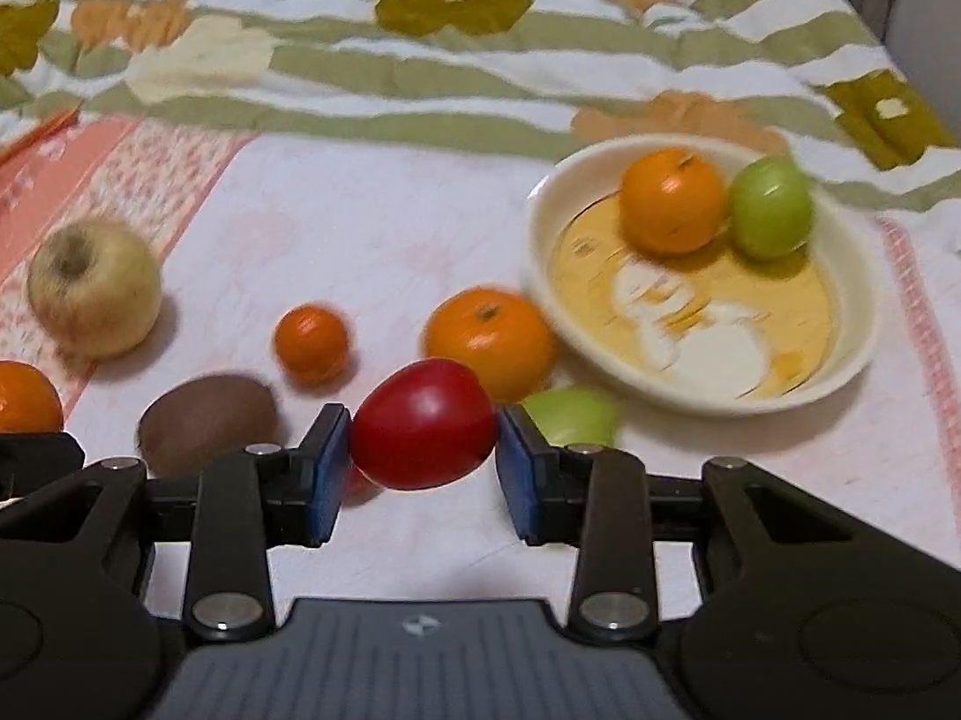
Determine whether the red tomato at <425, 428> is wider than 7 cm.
No.

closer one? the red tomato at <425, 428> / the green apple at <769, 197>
red tomato

